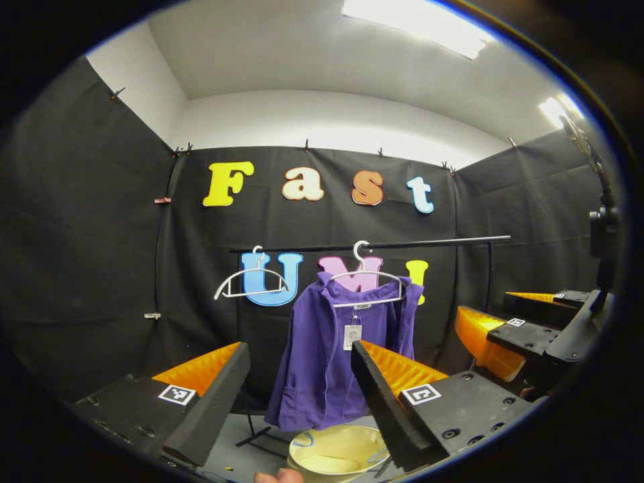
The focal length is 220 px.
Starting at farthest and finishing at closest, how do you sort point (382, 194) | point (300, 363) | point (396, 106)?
point (396, 106), point (382, 194), point (300, 363)

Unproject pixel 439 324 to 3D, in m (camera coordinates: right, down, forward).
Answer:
(0.815, 0.628, 1.210)

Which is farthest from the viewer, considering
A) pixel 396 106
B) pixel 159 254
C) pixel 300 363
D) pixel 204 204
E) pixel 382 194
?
pixel 396 106

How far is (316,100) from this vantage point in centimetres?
189.7

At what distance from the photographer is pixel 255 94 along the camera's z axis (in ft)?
5.951

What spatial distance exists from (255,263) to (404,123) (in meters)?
2.266

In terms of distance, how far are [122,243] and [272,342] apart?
3.135 ft

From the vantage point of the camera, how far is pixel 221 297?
1.024 metres

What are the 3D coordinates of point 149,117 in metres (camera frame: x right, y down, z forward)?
(-1.493, -1.293, 1.120)

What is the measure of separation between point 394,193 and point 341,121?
3.813 feet

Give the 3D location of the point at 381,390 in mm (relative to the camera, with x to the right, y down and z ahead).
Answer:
(32, 82, 78)

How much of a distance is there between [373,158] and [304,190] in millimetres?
599

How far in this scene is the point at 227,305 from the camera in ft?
3.358

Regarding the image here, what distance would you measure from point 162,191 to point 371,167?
1.365m

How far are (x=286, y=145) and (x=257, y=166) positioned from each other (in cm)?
29.3

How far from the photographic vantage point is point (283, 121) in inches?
70.29

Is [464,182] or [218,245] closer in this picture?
[218,245]

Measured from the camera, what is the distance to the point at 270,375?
98.5cm

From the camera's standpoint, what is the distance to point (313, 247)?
0.686 meters

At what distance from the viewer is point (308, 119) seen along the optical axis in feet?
5.978

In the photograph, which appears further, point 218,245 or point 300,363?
point 218,245

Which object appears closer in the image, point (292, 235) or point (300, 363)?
point (300, 363)

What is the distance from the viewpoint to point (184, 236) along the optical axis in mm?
1016
